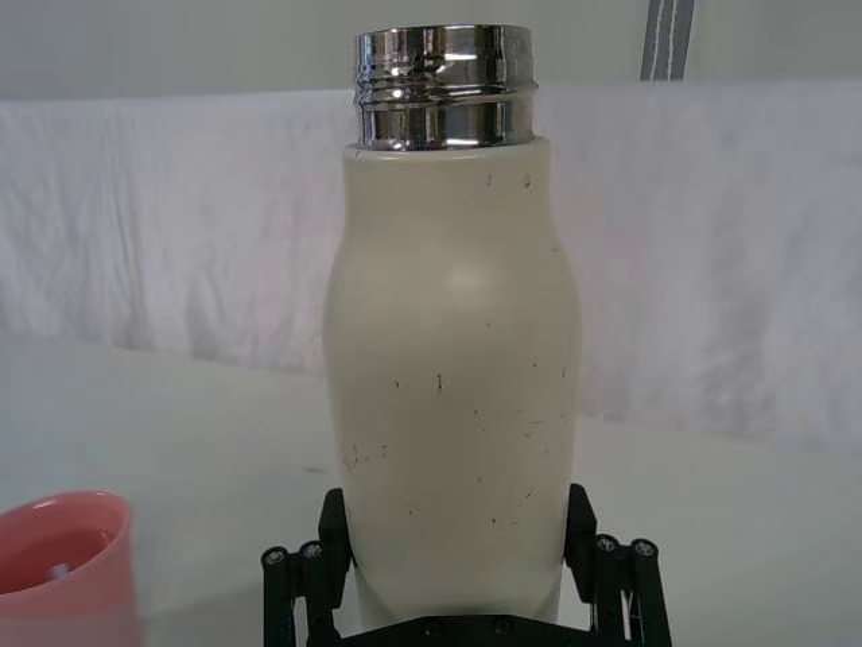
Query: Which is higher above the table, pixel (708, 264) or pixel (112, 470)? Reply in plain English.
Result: Of pixel (708, 264) and pixel (112, 470), pixel (708, 264) is higher.
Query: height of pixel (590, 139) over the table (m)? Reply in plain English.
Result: Pixel (590, 139) is 0.260 meters above the table.
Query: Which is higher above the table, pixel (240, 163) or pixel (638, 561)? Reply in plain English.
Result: The one that's higher is pixel (240, 163).
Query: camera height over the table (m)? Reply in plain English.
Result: The camera is 0.248 meters above the table.
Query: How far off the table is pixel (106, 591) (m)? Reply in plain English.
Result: Relative to the table, the height of pixel (106, 591) is 0.066 meters.
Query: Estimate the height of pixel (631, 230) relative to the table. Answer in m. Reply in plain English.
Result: Pixel (631, 230) is 0.177 meters above the table.
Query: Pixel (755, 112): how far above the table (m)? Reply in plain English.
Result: Measured up from the table, pixel (755, 112) is at 0.283 meters.
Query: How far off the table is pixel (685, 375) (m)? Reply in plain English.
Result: Relative to the table, the height of pixel (685, 375) is 0.034 meters.
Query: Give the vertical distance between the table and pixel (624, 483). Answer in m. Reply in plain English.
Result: Relative to the table, the height of pixel (624, 483) is 0.000 meters.
